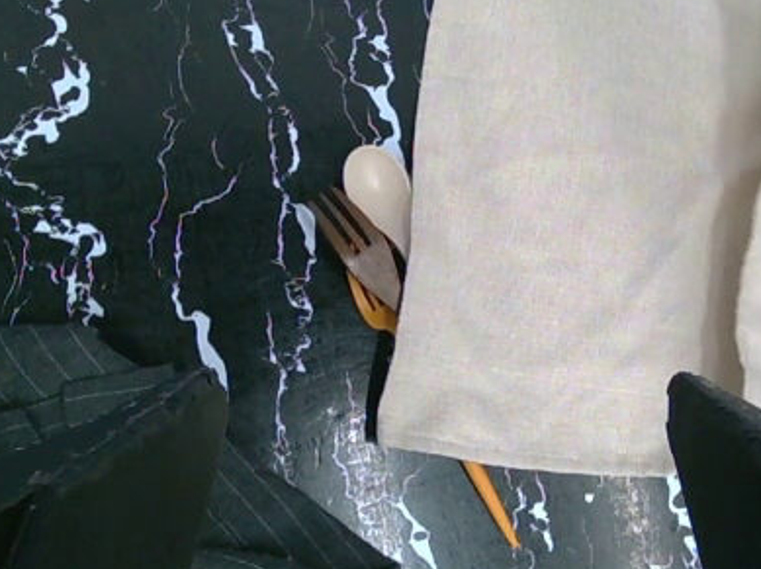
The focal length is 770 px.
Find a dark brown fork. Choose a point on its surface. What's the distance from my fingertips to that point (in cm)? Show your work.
Where the fingertips would meet: at (450, 388), depth ≈ 14.9 cm
Dark brown fork: at (347, 227), depth ≈ 38.1 cm
Ahead = object depth - fingertip depth = 38.1 - 14.9 = 23.2 cm
Right of the fingertips ≈ -5.4 cm
Down from the fingertips ≈ -5.0 cm
Straight-line distance = sqrt(ahead^2 + right^2 + down^2) = sqrt(23.2^2 + (-5.4)^2 + (-5.0)^2) = 24.3 cm
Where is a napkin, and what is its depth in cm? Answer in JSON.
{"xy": [677, 169], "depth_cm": 46.2}
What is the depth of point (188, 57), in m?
0.377
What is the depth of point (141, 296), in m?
0.356
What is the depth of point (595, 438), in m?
0.423
